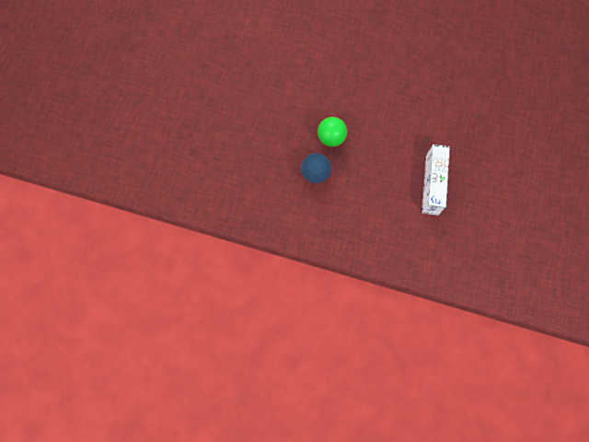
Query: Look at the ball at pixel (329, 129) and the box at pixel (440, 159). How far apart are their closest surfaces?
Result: Around 12.3cm
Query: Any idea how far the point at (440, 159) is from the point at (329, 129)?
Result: Around 16.4cm
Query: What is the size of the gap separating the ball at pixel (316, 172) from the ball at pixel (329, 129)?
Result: Around 1.9cm
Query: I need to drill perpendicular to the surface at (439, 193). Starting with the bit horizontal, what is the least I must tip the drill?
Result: Around 90 deg
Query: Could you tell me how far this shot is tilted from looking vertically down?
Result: Around 14 deg
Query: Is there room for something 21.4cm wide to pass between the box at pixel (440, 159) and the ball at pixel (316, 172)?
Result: Nope
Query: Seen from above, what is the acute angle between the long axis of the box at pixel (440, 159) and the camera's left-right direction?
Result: Around 83 deg
